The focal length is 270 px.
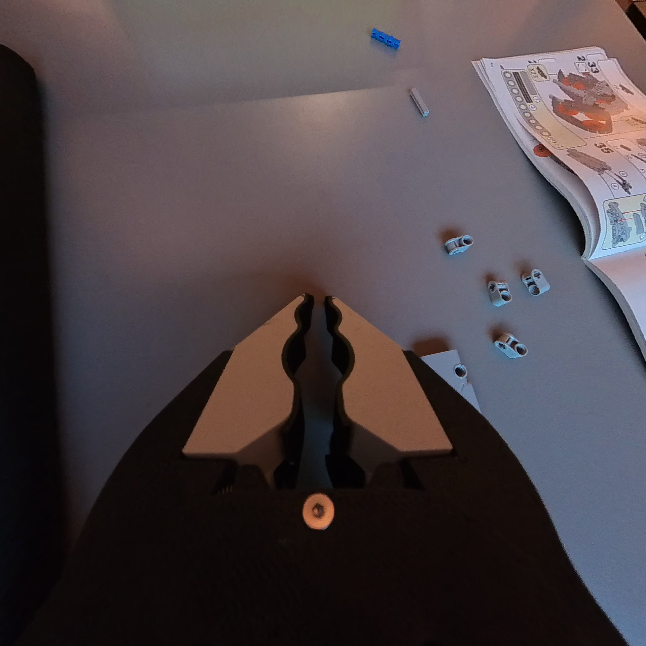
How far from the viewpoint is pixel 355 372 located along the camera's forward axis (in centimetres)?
8.6

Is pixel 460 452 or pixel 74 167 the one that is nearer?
pixel 460 452

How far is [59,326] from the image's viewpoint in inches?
5.41

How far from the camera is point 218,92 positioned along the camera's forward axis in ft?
0.61

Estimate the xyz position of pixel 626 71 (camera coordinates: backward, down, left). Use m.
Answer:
(-0.237, -0.220, -0.266)

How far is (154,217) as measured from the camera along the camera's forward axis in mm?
158

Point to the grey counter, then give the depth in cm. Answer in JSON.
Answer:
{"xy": [209, 192], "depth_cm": 16.6}

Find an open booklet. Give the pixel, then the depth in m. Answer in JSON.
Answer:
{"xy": [594, 157], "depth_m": 0.184}

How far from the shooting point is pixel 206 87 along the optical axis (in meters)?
0.19

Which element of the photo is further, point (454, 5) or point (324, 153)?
point (454, 5)

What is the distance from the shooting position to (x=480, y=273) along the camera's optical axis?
17.1cm

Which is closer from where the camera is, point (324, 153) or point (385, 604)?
point (385, 604)

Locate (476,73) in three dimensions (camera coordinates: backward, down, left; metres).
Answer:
(-0.219, -0.201, -0.124)

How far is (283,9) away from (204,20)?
6.3 cm

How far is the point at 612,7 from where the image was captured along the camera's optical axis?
26.0 cm

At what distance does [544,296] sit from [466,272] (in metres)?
0.05

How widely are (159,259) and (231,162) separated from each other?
78mm

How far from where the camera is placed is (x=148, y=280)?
148 mm

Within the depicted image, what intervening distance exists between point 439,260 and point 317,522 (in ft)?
0.53
